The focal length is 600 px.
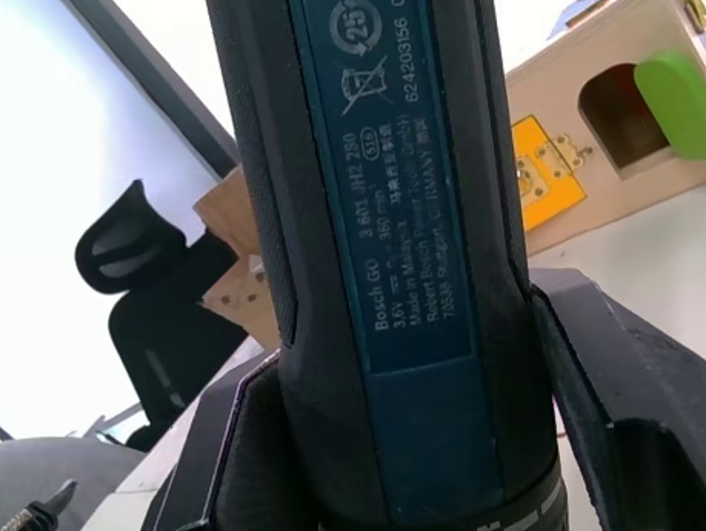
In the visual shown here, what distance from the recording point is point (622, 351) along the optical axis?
62 millimetres

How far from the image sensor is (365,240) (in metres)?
0.066

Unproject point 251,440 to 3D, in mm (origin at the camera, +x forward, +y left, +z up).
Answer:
(70, 12, -21)

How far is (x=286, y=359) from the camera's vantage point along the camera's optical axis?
0.075 m

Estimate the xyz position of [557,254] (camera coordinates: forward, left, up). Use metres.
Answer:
(0.427, -0.147, 0.008)

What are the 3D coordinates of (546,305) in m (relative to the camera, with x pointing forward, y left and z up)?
(0.072, -0.023, -0.005)

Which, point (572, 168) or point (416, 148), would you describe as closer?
point (416, 148)

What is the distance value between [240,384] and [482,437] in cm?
3.1

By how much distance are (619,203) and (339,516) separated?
1.229 feet

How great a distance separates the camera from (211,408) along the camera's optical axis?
0.075 m

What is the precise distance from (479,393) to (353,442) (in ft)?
0.054

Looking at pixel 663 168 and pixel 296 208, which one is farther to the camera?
pixel 663 168

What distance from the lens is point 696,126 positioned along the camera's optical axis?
33.6cm

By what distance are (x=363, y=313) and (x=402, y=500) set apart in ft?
0.080

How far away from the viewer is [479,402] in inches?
2.75

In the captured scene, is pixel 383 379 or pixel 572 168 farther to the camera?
pixel 572 168

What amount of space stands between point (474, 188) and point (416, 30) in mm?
18

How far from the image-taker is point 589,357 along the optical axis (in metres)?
0.062

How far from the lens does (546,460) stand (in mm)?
74

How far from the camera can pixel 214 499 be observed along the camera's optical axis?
0.061 m

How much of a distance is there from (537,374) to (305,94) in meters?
0.043
